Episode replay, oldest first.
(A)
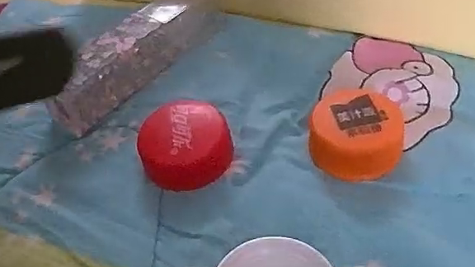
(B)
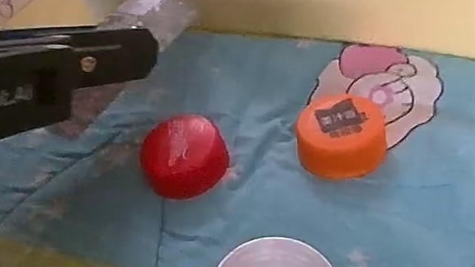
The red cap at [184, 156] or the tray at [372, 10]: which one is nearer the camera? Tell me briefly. The red cap is the nearer one.
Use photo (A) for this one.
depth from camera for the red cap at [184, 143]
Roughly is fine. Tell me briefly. 0.15 m.
